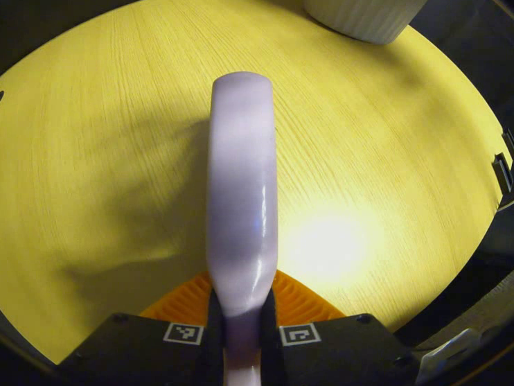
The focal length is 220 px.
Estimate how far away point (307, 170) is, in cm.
18.2
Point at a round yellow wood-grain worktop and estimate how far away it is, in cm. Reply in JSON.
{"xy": [87, 145], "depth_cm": 17.2}
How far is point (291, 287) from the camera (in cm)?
10.7
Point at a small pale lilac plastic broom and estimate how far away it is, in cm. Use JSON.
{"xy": [242, 194], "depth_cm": 10.7}
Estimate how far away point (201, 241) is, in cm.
15.8
